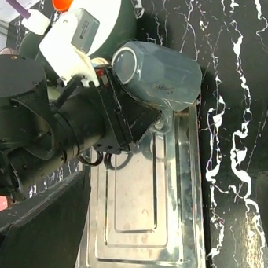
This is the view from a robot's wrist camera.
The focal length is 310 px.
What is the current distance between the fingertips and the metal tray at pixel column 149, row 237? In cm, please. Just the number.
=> 33.5
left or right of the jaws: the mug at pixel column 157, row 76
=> left
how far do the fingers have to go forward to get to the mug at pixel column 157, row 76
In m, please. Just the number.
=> 0.219
